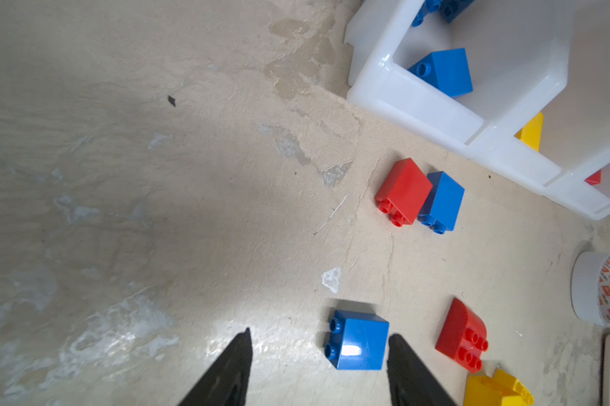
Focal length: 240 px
- Which direction, right or left, would a camera pan that heads toward the yellow lego near (x=495, y=400)?
- right
- Suppose a robot drags the blue lego near (x=437, y=216) a little to the left. Relative to the image, is that away from the centre or toward the centre?
- toward the centre
- If you stood opposite the camera facing the lens, which side is the blue lego near (x=437, y=216) on, right or left?
- left
- Which of the blue brick near (x=442, y=68) or the blue lego near (x=437, y=216) sits with a smaller gap to the image's lower border?
- the blue lego
